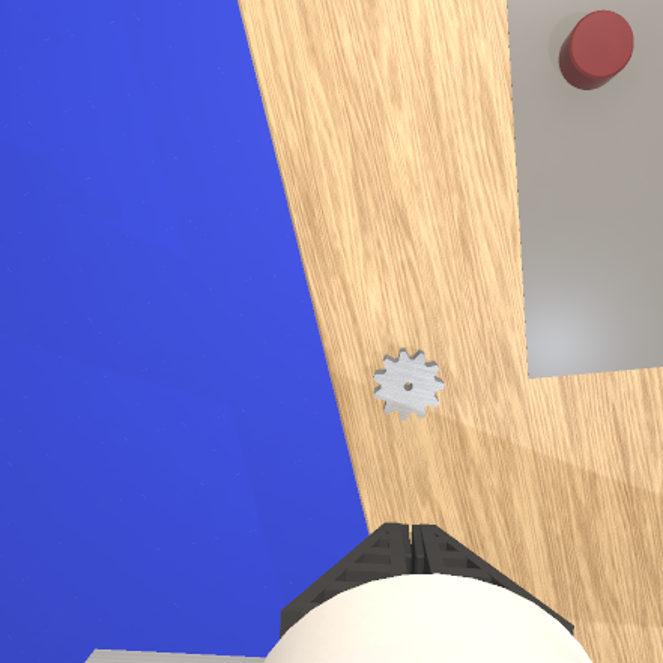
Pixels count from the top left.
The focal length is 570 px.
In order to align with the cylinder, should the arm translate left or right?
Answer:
right
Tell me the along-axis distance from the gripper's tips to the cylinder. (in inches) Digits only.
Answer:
9.8
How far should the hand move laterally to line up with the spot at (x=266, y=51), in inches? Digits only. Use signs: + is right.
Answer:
-3.4
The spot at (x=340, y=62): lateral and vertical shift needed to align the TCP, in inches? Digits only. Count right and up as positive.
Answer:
-1.4, 8.5
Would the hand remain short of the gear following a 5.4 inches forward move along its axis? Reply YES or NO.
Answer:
YES.
